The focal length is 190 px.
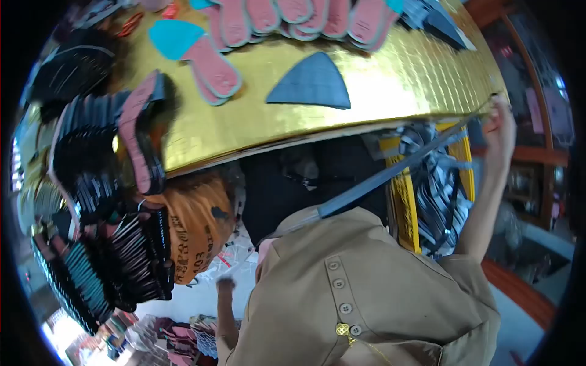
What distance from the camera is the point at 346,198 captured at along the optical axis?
32.7 cm

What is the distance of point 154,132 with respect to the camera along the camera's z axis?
276 millimetres

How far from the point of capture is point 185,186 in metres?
0.635

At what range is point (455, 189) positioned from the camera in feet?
1.595

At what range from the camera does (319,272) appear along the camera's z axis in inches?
7.89

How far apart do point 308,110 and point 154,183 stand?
31.7 cm

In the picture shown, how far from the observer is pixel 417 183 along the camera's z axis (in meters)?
0.509

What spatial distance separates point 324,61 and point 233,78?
0.155 metres

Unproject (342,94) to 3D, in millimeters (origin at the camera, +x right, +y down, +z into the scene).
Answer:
(81, -155, 276)

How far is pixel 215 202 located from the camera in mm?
727

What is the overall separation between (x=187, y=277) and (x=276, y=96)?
66.1cm

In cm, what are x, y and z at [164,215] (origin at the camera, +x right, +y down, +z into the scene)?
(-39.0, 8.2, 46.7)

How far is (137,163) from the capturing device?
0.876 feet

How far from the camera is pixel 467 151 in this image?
421 mm

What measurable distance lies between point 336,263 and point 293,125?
21.4 centimetres

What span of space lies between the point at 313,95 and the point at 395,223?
523 mm

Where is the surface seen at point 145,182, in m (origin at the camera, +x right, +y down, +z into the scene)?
(-0.285, -0.011, 0.280)
